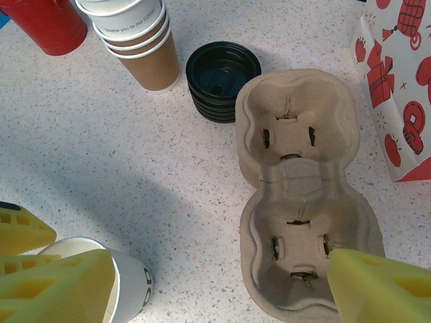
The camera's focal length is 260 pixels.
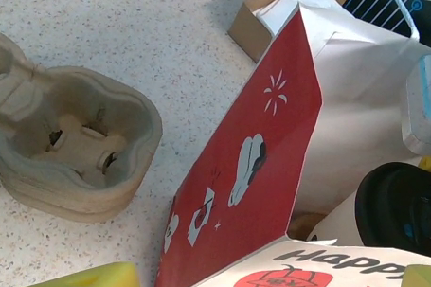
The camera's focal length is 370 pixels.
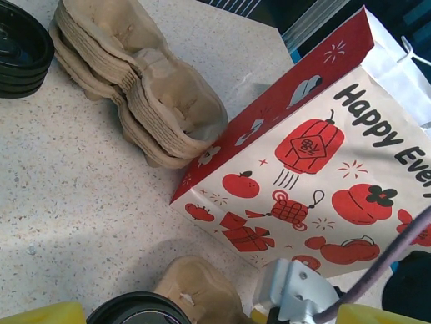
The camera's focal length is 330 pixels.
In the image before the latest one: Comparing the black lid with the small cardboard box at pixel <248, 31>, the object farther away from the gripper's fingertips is the small cardboard box.
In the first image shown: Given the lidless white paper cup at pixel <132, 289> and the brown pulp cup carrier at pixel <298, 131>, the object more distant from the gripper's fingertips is the brown pulp cup carrier.
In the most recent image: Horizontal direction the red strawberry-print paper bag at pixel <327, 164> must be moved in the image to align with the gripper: left.
